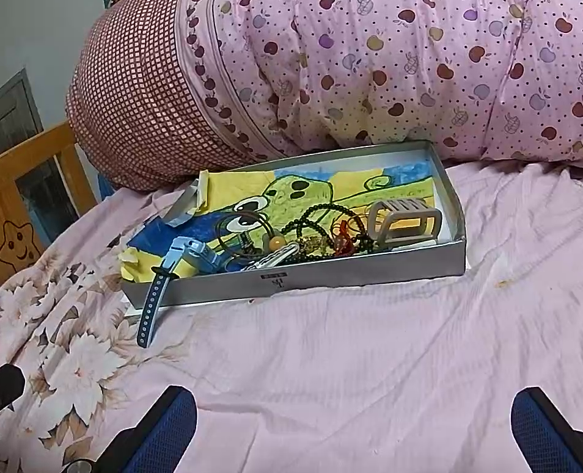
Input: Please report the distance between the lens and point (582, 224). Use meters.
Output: 0.284
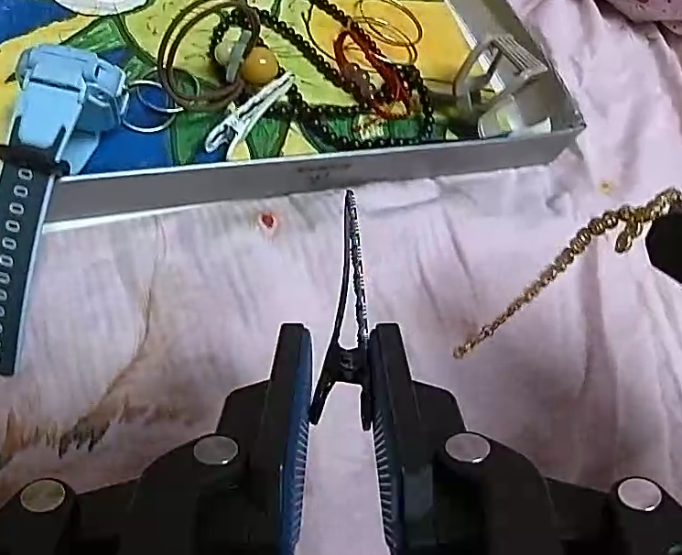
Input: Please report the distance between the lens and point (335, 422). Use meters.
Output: 0.192
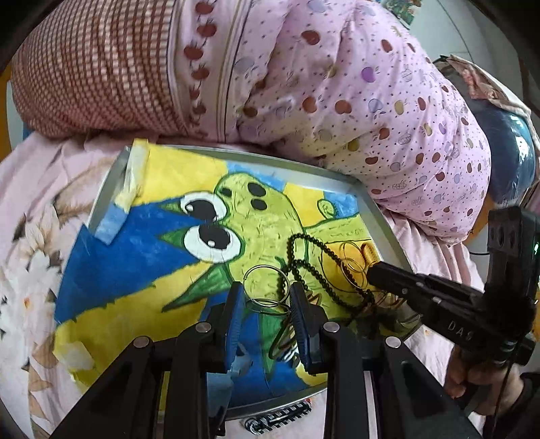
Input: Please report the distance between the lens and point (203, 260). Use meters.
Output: 0.175
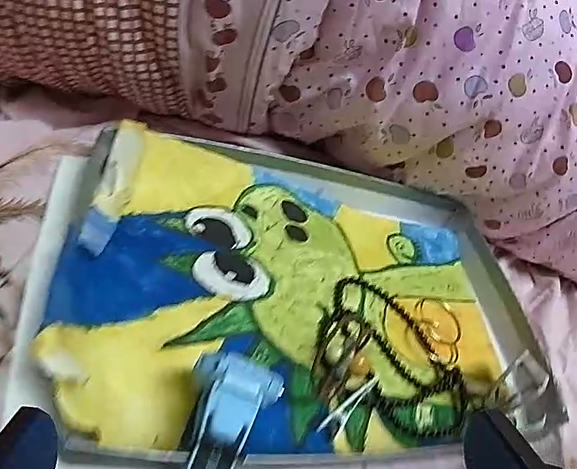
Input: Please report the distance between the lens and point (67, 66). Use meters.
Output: 0.345
